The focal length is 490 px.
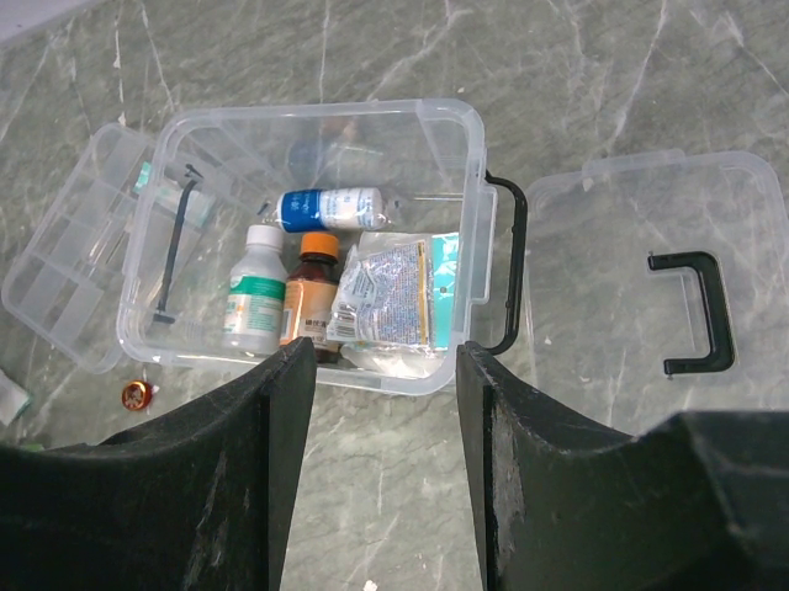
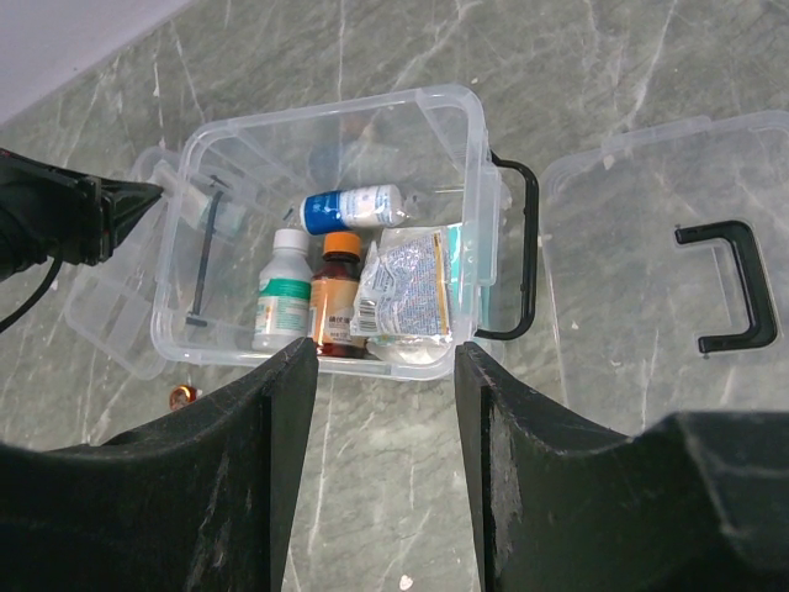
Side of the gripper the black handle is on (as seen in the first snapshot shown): right
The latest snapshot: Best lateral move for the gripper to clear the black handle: left.
